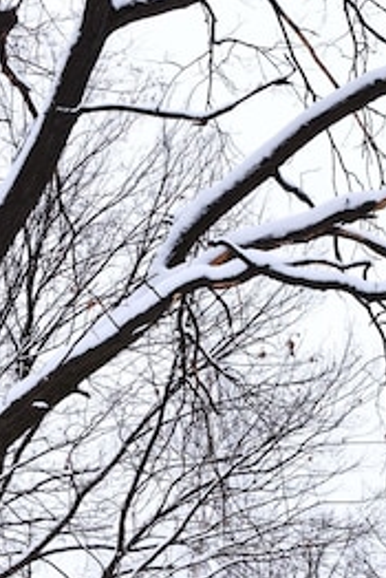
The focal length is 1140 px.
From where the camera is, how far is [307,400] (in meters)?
6.51

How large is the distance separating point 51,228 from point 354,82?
13.7ft

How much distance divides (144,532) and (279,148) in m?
2.86

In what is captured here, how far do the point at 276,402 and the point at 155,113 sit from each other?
125 inches

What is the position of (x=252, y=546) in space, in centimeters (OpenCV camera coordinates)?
(32, 141, 616)

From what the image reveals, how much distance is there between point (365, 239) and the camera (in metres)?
3.43

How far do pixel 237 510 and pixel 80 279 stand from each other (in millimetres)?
1670

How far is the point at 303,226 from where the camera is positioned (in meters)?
3.21

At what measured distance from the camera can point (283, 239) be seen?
128 inches

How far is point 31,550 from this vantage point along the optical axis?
5.24m

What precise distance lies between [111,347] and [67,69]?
32.1 inches

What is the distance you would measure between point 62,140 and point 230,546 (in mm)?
3248

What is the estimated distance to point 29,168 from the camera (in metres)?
3.38

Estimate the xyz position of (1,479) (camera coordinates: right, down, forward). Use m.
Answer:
(-0.89, 0.89, 5.33)

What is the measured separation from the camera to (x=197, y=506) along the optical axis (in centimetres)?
565

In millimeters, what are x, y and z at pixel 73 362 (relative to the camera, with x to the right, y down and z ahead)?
(-317, 199, 3071)

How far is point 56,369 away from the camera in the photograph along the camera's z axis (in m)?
3.03

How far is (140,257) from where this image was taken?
6.65m
